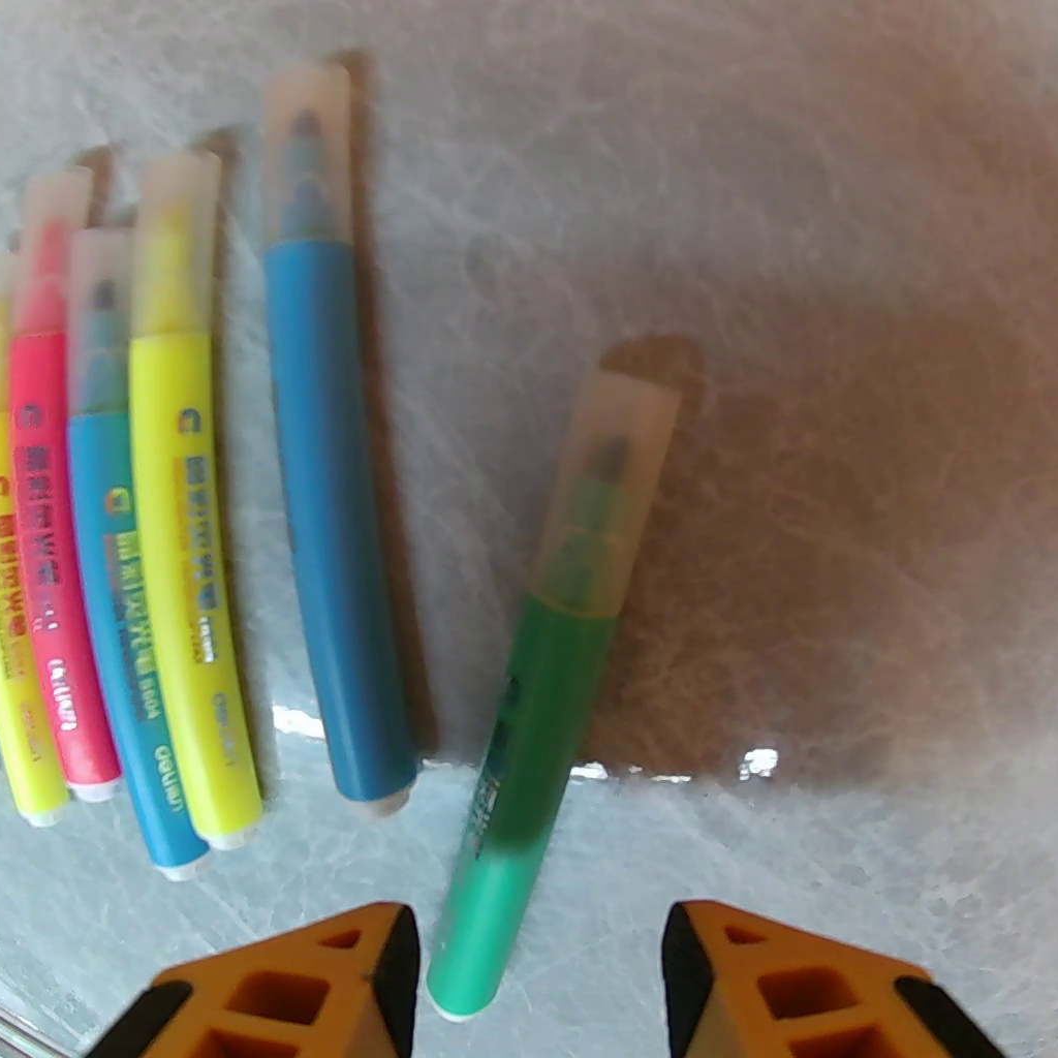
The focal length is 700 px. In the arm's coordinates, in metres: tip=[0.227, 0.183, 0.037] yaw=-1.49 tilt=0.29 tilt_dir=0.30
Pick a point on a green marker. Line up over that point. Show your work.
Green marker: pixel (528, 722)
Going straight down, the gripper lands at: (543, 825)
Offset right in the picture ~ -0.002 m
Offset up in the picture ~ 0.019 m
Picture right, in the arm's axes = (cos(yaw), sin(yaw)) = (cos(-1.49), sin(-1.49)) = (0.081, -0.997)
Picture up, in the arm's axes = (-sin(yaw), cos(yaw)) = (0.997, 0.081)
Move = offset right * picture right + offset up * picture up = -0.002 * (0.081, -0.997) + 0.019 * (0.997, 0.081) = (0.019, 0.004) m
Target = tip + move = (0.227, 0.183) + (0.019, 0.004) = (0.246, 0.187) m
Length of the move = sqrt(0.019**2 + 0.004**2) = 0.019 m
Lined up already (within 0.02 m)? 0.019 < 0.02, so yes
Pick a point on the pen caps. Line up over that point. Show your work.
Pen caps: pixel (309, 145)
Going straight down, the gripper lands at: (543, 825)
Offset right in the picture ~ -0.041 m
Offset up in the picture ~ 0.120 m
Picture right, in the arm's axes = (cos(yaw), sin(yaw)) = (cos(-1.49), sin(-1.49)) = (0.081, -0.997)
Picture up, in the arm's axes = (-sin(yaw), cos(yaw)) = (0.997, 0.081)
Move = offset right * picture right + offset up * picture up = -0.041 * (0.081, -0.997) + 0.120 * (0.997, 0.081) = (0.116, 0.051) m
Target = tip + move = (0.227, 0.183) + (0.116, 0.051) = (0.343, 0.234) m
Length of the move = sqrt(0.116**2 + 0.051**2) = 0.127 m
Lined up already (within 0.02 m)? 0.127 >= 0.02, so no
